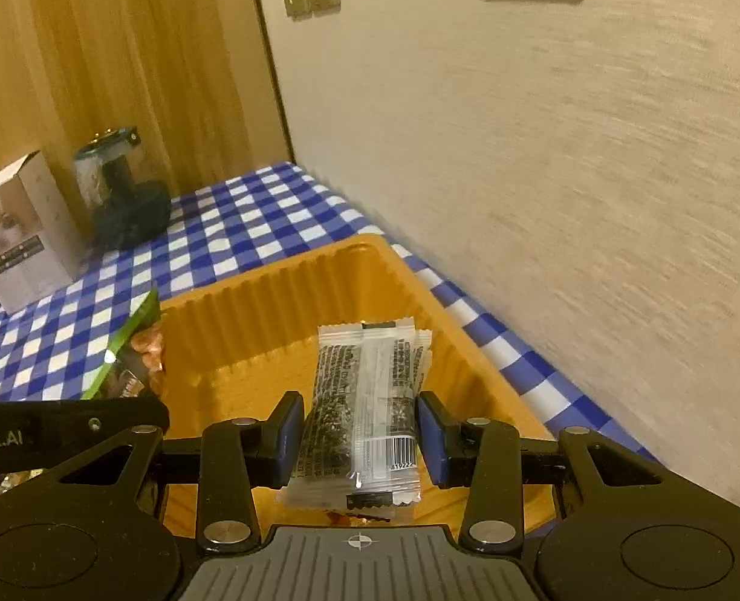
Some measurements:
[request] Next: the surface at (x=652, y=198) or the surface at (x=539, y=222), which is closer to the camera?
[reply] The surface at (x=652, y=198).
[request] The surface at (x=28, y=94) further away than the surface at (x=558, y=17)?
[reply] Yes.
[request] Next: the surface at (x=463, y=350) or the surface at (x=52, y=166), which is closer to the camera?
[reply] The surface at (x=463, y=350).
